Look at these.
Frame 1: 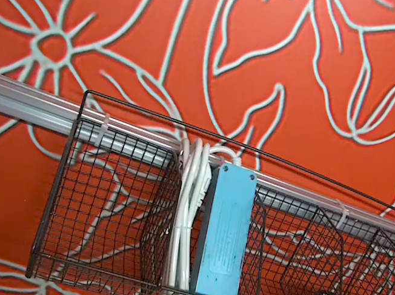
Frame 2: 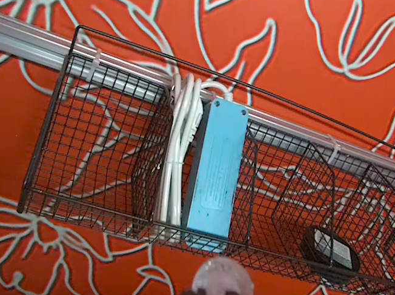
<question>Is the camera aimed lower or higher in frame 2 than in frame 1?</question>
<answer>lower</answer>
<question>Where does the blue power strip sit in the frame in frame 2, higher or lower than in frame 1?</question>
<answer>higher</answer>
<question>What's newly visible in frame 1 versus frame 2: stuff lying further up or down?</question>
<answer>up</answer>
